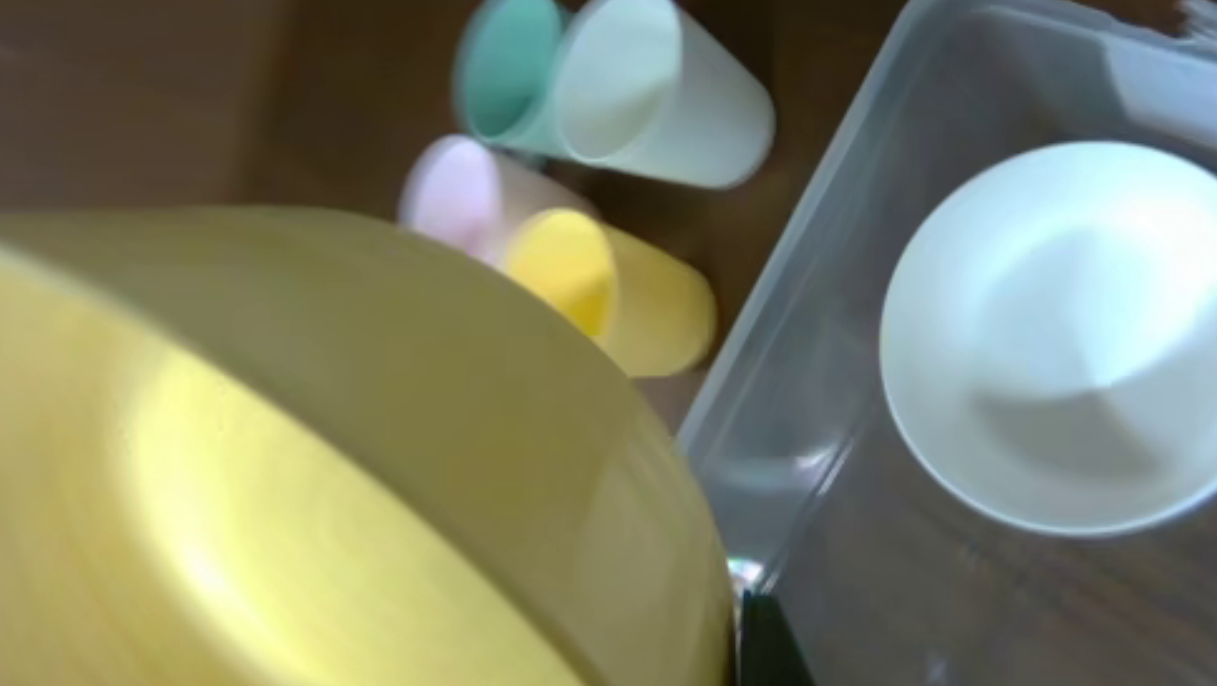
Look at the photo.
Can you estimate how wide the cup near (661, 104) actually is? Answer in a sentence.
I'd estimate 3 in.
How much distance lies between the cup near (661, 104) and the yellow bowl near (313, 551), point to point? Answer in a sentence.
It comes to 10 in.
Okay, the cup near (661, 104) versus the yellow bowl near (313, 551): which one's closer to the camera? Answer in a sentence.
The yellow bowl is closest.
